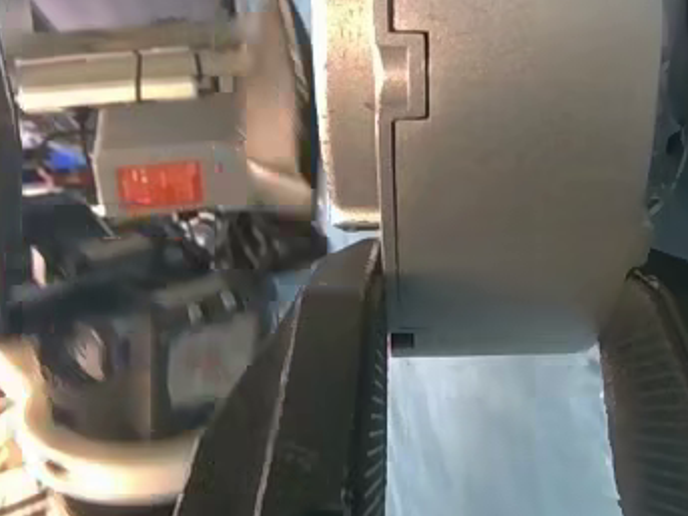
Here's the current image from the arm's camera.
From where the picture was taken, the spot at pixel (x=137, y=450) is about 8.2 in away.
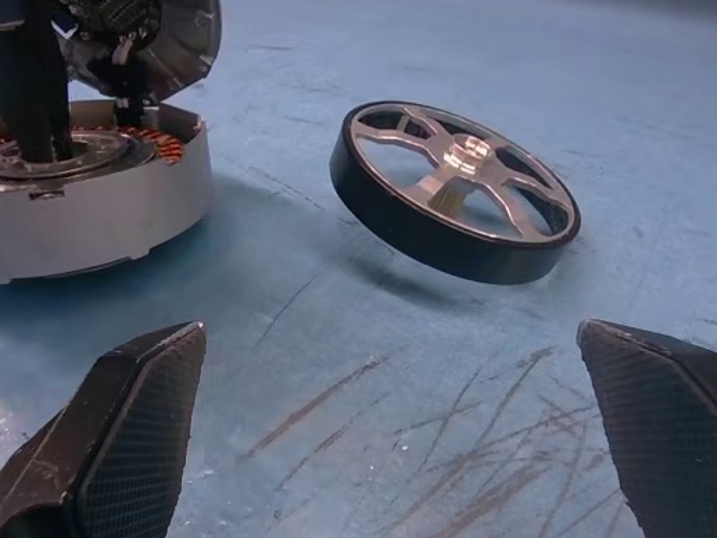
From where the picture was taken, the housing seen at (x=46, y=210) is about 5.6 in away.
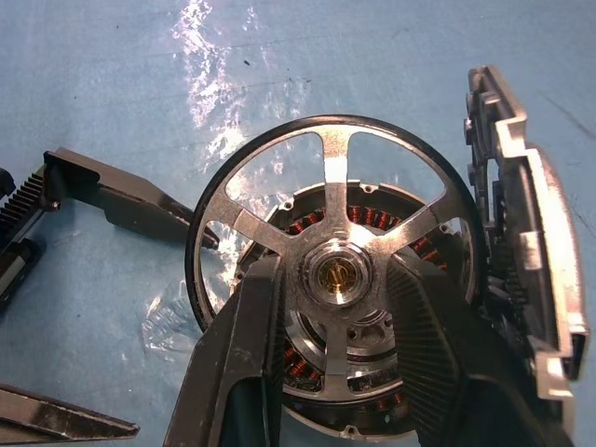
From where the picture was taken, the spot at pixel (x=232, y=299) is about 3.0 in away.
